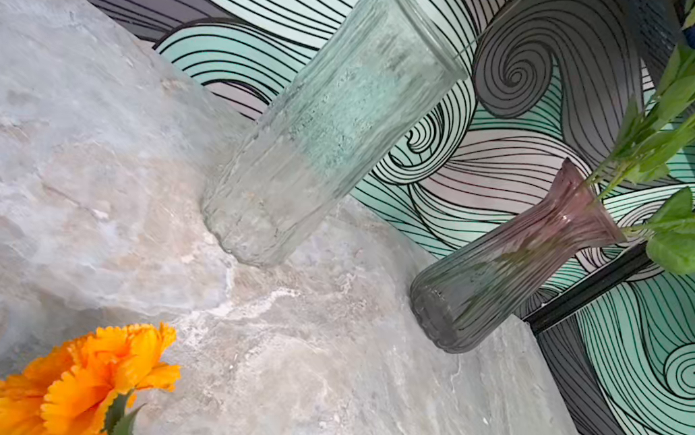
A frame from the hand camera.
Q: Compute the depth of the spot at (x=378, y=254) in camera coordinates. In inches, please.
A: 21.3
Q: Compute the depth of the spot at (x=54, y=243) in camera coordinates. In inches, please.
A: 10.2
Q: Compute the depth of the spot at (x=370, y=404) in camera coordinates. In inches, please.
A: 14.1
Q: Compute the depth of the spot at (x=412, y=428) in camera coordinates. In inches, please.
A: 14.9
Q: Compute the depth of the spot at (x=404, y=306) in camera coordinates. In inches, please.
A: 20.0
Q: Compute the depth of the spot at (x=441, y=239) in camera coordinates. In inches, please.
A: 27.6
